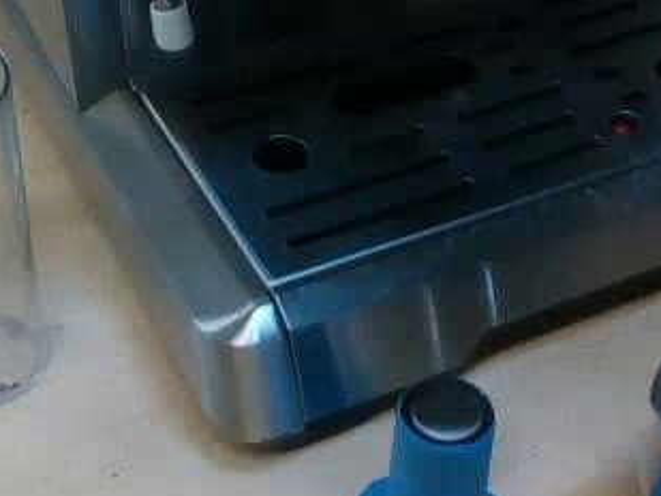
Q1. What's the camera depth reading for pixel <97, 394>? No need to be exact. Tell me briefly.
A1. Close to 0.42 m.

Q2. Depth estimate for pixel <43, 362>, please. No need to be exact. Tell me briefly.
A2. Roughly 0.43 m from the viewpoint.

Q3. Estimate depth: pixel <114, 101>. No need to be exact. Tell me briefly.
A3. Somewhere near 0.45 m.

